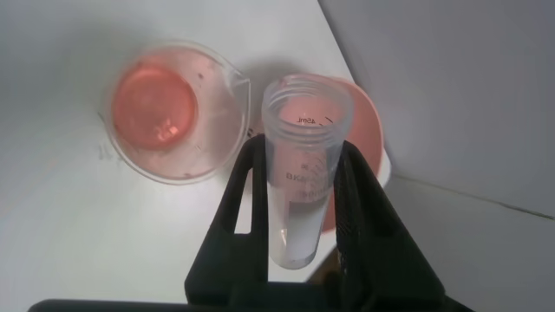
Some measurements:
the pink bowl seen at (x=368, y=130) rearward offset from the container seen at (x=169, y=109) (centimeters): 5.4
viewer distance to the spot at pixel (x=227, y=47) (centimeters): 26.7
distance camera to the spot at pixel (x=382, y=208) (centimeters): 8.8
3D distance between the pink bowl seen at (x=368, y=130) and the container seen at (x=169, y=109) (centimeters): 20.0
